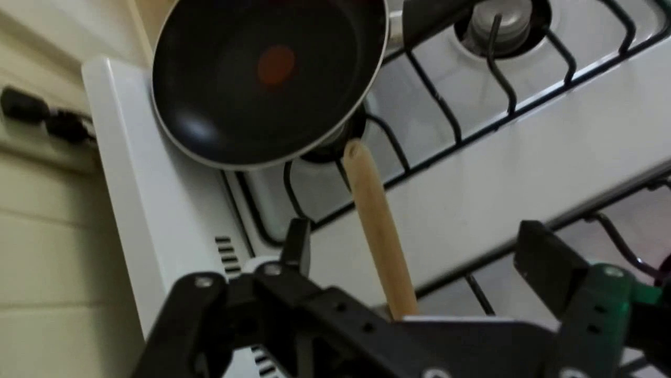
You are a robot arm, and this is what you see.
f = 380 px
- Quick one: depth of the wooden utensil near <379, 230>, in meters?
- It's 0.164m away.
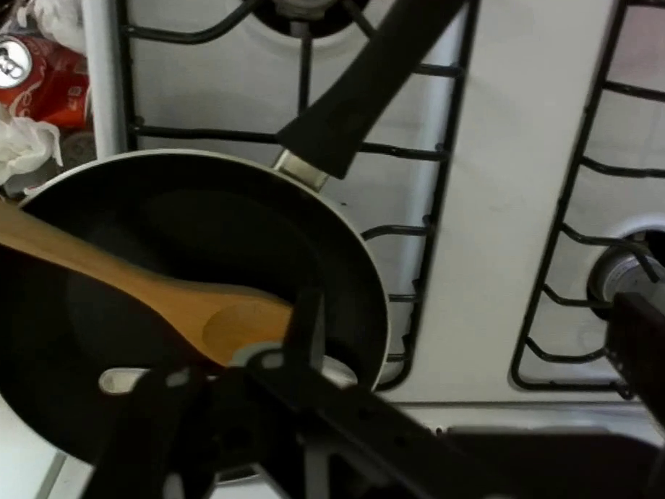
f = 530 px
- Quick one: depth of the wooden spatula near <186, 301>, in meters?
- It's 0.359m away.
